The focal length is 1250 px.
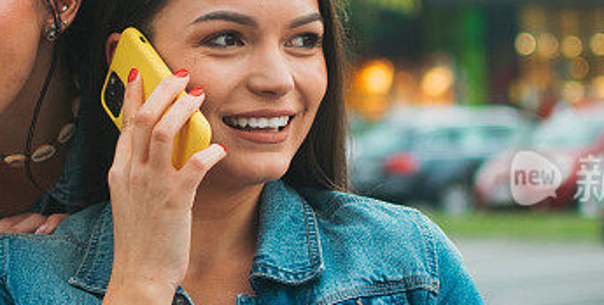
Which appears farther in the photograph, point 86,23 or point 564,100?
point 564,100

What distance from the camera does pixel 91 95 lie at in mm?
1817

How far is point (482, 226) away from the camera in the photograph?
15534mm

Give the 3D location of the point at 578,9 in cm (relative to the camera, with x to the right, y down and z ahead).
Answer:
(578, -299, 2691)

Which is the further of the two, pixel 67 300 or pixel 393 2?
pixel 393 2

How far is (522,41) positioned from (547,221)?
11.0m

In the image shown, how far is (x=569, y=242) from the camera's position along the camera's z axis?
13.7 metres

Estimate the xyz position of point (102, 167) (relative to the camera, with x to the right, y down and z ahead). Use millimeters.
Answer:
(-294, 22, 1830)

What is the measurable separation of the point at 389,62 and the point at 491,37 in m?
2.17

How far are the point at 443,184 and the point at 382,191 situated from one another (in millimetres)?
16035

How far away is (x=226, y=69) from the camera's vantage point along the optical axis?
1613 mm

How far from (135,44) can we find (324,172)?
464mm

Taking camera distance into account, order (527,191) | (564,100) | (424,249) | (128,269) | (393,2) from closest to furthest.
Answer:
1. (128,269)
2. (424,249)
3. (527,191)
4. (393,2)
5. (564,100)

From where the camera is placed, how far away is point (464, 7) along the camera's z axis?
25.6 metres

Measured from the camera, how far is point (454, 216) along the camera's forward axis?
17534mm

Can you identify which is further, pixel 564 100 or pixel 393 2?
pixel 564 100

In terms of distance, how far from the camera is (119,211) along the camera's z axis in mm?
1465

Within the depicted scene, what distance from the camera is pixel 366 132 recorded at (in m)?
19.9

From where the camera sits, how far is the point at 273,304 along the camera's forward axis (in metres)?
1.63

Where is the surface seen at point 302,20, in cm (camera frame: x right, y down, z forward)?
(0, -17, 166)

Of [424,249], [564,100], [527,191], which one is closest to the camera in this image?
[424,249]

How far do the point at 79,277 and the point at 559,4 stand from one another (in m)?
25.3

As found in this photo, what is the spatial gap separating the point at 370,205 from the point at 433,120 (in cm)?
1734
